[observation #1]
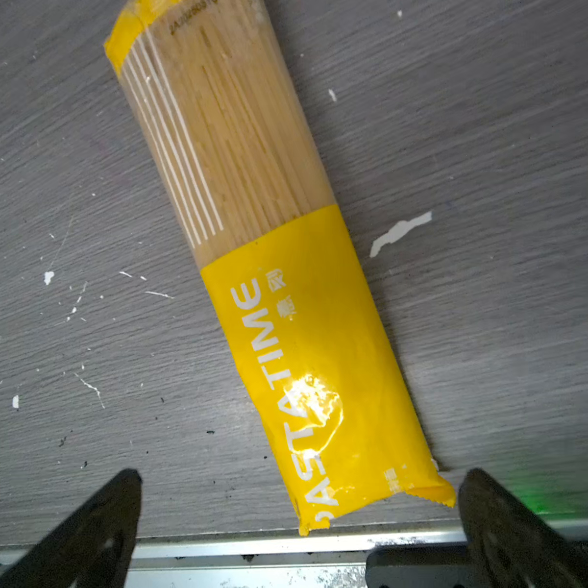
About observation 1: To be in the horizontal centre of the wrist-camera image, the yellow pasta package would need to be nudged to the right.
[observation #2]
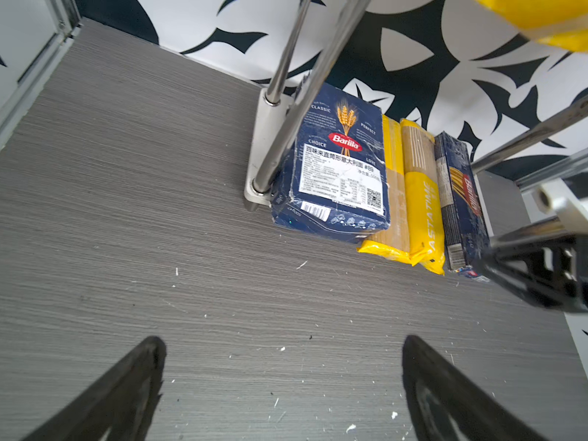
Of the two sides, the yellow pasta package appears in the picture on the right.
